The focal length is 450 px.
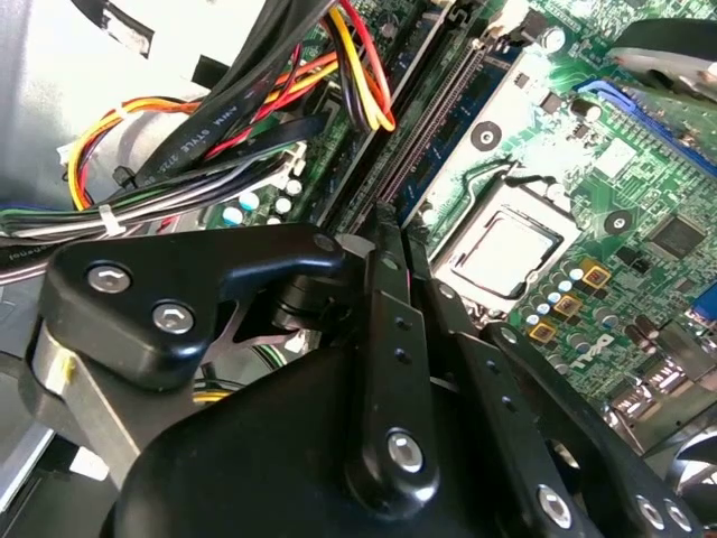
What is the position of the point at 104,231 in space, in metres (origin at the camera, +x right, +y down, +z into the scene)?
(-0.067, -0.009, 0.117)

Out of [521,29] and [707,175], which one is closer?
[521,29]

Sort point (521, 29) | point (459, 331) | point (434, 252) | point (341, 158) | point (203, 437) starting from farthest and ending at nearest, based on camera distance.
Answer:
1. point (434, 252)
2. point (341, 158)
3. point (521, 29)
4. point (459, 331)
5. point (203, 437)

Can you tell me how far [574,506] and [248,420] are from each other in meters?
0.051

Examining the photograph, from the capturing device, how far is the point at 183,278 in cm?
7.9

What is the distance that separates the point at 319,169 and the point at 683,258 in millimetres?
172

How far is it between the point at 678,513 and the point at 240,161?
4.81 inches

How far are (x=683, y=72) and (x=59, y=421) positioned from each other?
0.157 meters

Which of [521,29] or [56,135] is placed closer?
[521,29]

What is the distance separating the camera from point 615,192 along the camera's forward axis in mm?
185

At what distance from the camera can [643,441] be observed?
21.2 centimetres

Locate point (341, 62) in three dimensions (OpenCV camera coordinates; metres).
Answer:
(-0.004, -0.047, 0.101)

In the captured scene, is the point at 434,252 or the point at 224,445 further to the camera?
the point at 434,252

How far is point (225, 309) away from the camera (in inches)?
3.59

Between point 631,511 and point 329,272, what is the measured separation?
0.247 ft

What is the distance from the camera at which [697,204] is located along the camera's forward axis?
0.621ft

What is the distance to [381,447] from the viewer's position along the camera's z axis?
63mm

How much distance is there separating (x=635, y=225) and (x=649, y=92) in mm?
81

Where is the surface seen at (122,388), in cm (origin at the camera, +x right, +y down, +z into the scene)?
(-3.5, 1.8, 6.7)

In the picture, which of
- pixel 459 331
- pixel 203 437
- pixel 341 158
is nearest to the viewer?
pixel 203 437

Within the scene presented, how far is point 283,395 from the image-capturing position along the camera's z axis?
7.3 cm

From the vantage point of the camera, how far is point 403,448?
0.064 metres

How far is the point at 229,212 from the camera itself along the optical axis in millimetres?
177
